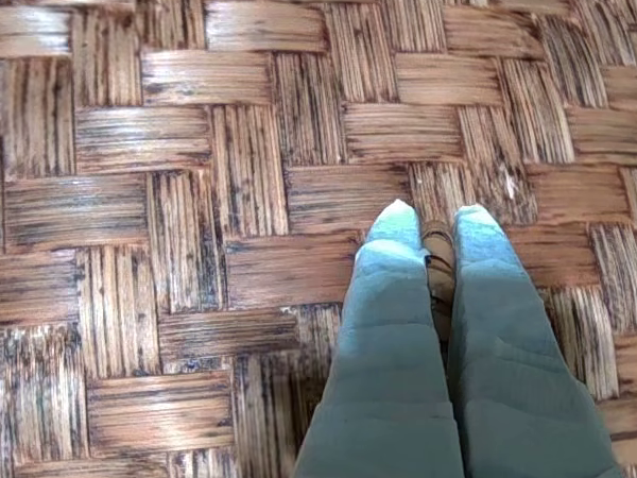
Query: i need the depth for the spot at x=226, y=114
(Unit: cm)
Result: I'd estimate 14.8 centimeters.
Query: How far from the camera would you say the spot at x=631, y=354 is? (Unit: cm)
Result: It's about 14.5 centimeters away.
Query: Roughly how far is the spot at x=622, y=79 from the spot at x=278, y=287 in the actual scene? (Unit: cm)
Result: Close to 9.6 centimeters.
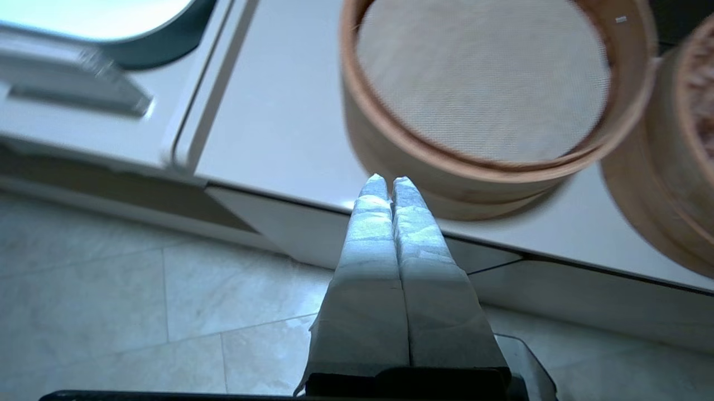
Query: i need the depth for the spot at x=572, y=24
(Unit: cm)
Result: I'd estimate 33.5 centimeters.
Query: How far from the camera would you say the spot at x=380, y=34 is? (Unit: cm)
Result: It's about 33.1 centimeters away.
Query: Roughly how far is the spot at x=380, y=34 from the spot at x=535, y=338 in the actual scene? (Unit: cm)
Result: Close to 107.4 centimeters.
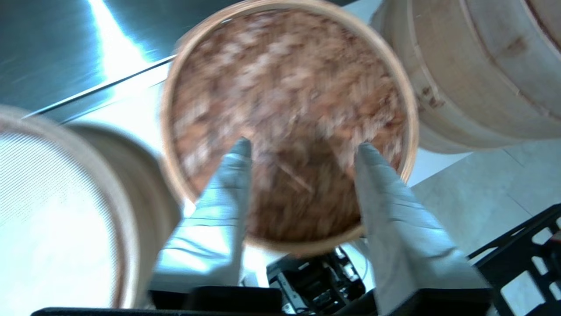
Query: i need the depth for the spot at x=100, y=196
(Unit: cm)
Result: I'd estimate 27.1 centimeters.
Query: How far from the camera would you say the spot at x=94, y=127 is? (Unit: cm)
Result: It's about 36.4 centimeters away.
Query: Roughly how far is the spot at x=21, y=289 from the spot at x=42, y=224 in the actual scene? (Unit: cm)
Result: Close to 5.8 centimeters.
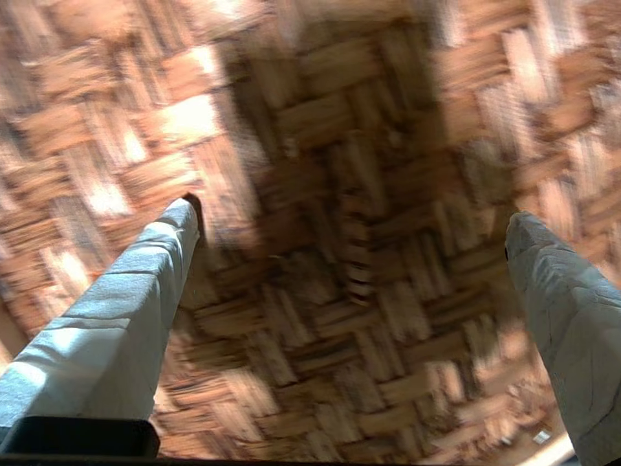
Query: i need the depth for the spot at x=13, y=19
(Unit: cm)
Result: I'd estimate 11.9 centimeters.
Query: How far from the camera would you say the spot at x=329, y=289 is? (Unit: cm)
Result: It's about 14.8 centimeters away.
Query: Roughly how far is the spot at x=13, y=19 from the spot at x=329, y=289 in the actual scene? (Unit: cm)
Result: Close to 12.3 centimeters.
